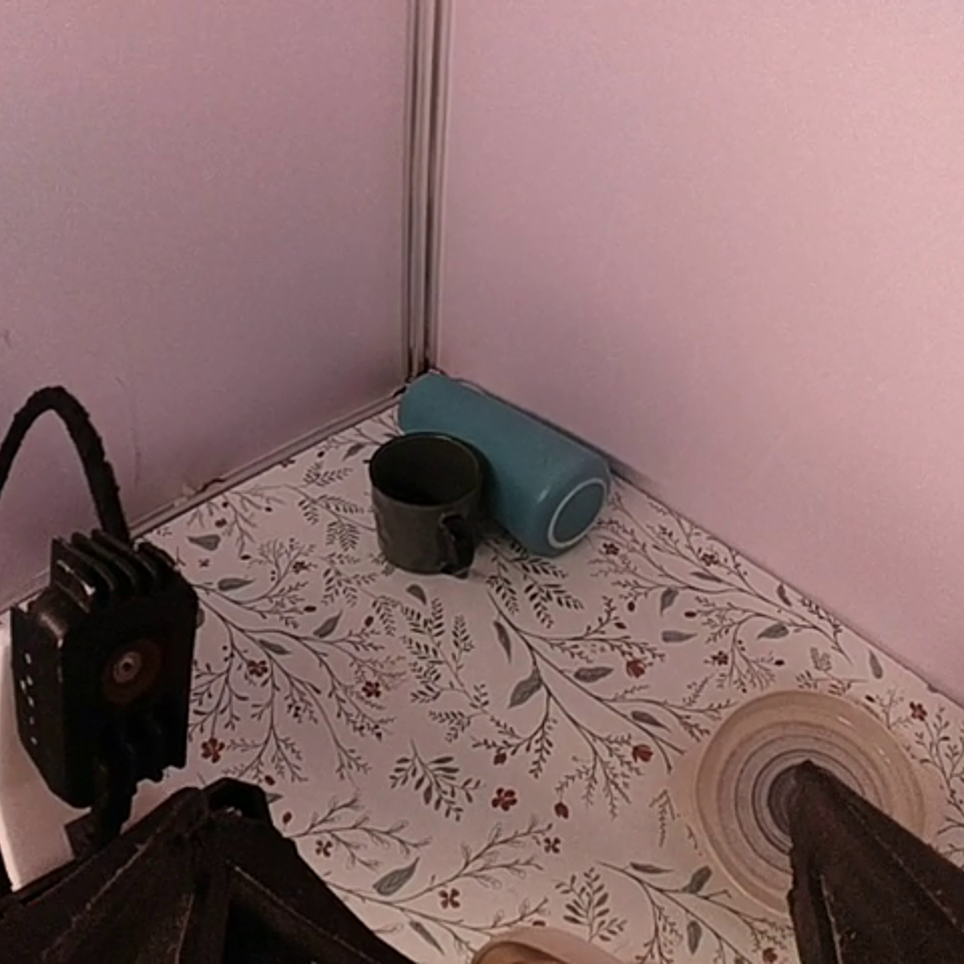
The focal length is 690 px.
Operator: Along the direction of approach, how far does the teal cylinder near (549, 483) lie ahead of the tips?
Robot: 424 mm
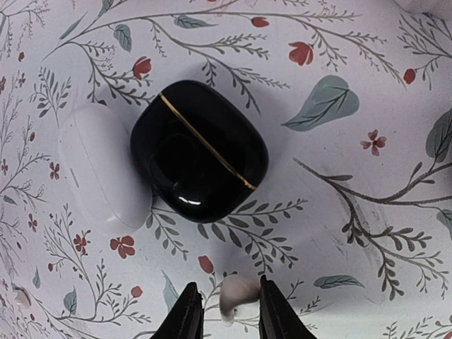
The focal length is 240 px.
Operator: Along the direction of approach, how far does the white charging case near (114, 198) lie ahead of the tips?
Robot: 15 mm
